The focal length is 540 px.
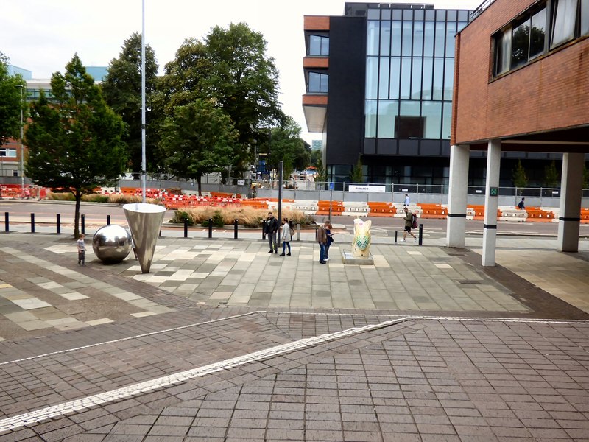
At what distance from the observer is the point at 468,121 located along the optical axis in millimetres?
21516

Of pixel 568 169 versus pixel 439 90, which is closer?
pixel 568 169

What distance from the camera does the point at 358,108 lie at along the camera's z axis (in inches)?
2045

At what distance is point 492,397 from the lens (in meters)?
7.66

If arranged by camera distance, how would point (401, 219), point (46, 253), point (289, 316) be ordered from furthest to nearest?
point (401, 219)
point (46, 253)
point (289, 316)

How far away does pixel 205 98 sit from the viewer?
2178 inches

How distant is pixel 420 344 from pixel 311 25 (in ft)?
155

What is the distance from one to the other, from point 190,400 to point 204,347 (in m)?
2.37

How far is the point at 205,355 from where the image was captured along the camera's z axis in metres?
9.33

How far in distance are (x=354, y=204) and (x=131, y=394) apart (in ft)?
121

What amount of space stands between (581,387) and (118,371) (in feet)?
23.1

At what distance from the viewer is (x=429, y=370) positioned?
874 cm

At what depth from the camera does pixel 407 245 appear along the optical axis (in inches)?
929

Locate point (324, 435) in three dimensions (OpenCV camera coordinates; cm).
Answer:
(35, 255, 645)

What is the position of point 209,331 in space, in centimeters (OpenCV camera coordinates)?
(-170, 220, 1087)

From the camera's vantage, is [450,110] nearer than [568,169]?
No

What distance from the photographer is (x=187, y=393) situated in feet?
25.2

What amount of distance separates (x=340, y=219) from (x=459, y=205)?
14361 millimetres

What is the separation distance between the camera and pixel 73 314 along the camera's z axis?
39.3 feet

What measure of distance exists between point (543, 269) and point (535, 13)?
27.4 feet

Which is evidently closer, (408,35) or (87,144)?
(87,144)

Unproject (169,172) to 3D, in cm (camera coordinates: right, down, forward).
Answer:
(-1350, -530, 5872)

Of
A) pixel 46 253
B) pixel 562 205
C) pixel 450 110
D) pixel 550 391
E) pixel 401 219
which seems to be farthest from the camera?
pixel 450 110
